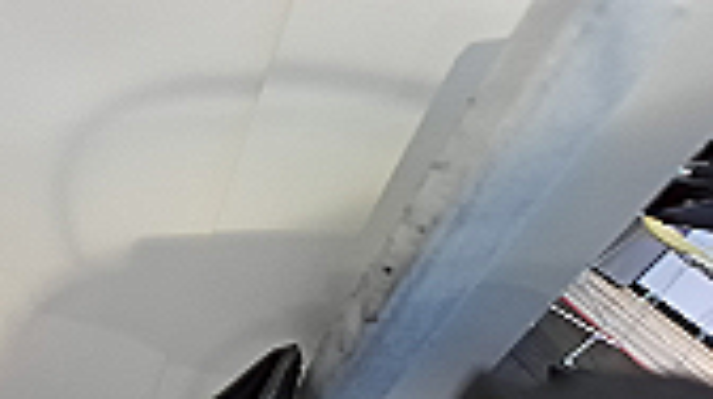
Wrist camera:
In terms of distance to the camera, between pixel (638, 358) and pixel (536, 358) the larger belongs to pixel (638, 358).
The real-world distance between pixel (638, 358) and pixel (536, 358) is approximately 0.9 m.
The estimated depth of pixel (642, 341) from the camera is 2.4 m.
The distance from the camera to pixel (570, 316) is 2.4 m.
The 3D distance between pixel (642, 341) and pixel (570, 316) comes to 0.5 m.
